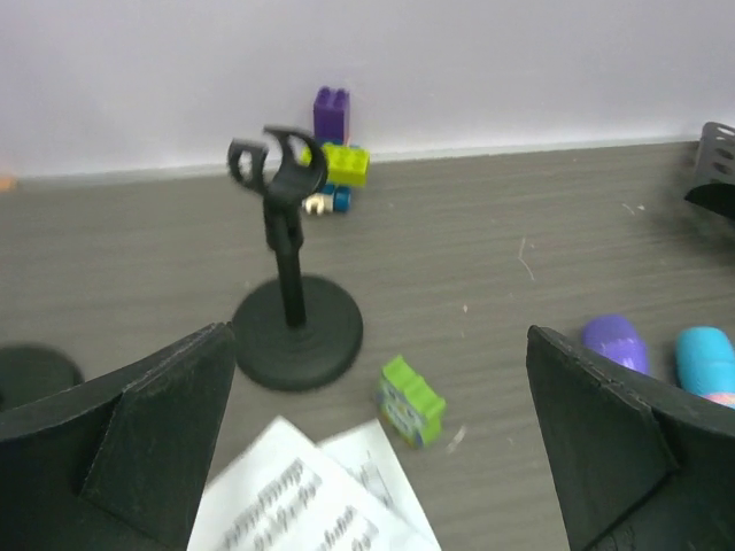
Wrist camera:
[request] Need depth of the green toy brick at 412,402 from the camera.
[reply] 32.5 centimetres
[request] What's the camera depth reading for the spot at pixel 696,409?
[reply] 7.9 centimetres
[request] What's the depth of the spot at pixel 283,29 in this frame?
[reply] 46.8 centimetres
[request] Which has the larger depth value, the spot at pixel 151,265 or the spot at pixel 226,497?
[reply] the spot at pixel 151,265
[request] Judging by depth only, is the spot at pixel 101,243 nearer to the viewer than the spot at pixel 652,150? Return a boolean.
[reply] true
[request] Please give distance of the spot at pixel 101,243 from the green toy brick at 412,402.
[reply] 34.5 centimetres
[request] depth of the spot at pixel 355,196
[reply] 53.6 centimetres
